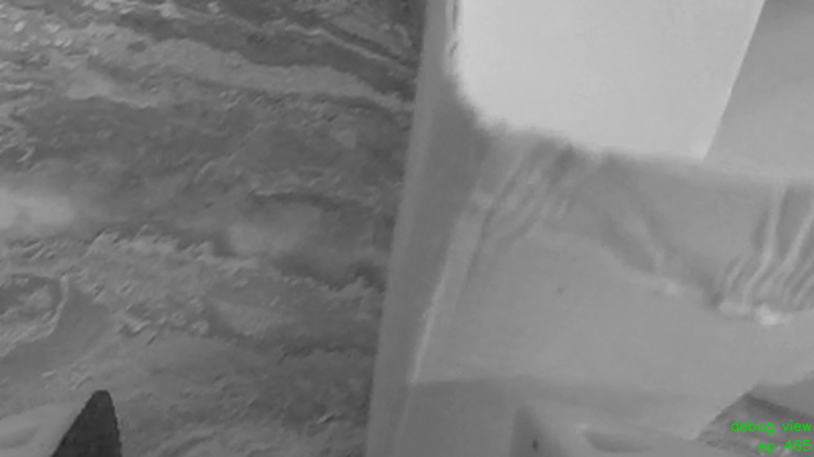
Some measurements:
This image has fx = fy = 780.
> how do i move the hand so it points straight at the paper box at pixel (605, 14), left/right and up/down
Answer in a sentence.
Slide 3.6 cm to the right and 4.6 cm up.
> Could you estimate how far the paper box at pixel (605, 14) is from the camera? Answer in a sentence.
The paper box at pixel (605, 14) sits about 9.6 cm away.
